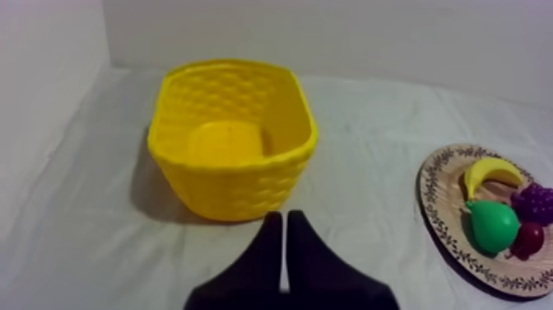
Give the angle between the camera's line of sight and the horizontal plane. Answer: 42°
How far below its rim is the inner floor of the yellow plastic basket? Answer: 11.4 cm
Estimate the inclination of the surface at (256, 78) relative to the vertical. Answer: 4°
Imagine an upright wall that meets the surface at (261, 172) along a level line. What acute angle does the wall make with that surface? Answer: 5°
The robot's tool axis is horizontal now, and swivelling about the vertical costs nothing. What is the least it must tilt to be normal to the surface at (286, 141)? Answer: 13°
